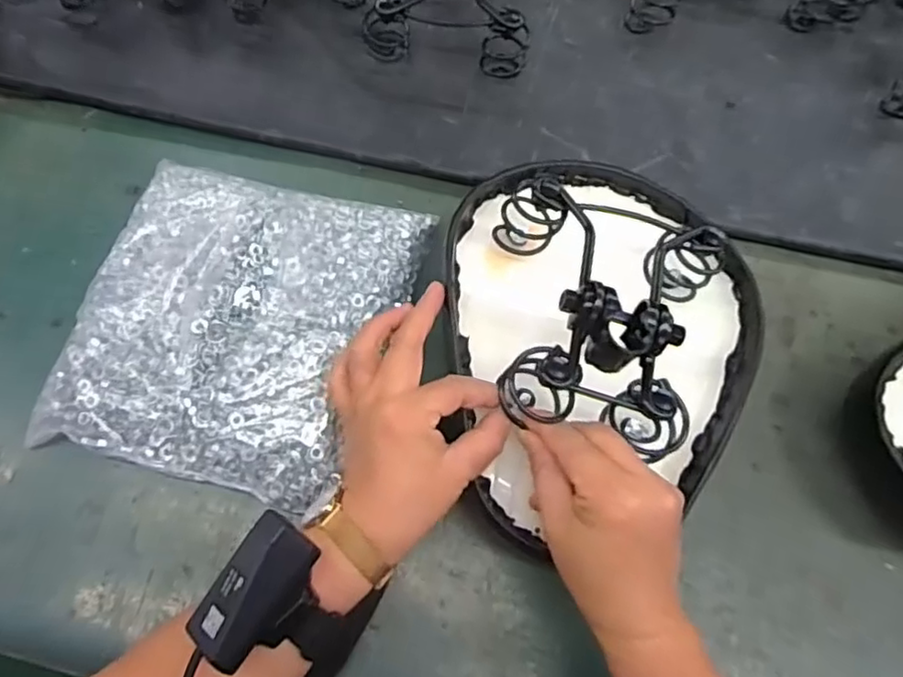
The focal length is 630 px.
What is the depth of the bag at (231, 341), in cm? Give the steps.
Edges: (289, 189), (184, 480)
Real size ≈ 24.4 cm
Size in the image = sqrt((289 - 184)^2 + (480 - 189)^2) = 309 px
Distance = focal length * real size / size in the image = 630 * 24.4 / 309 = 49.7 cm
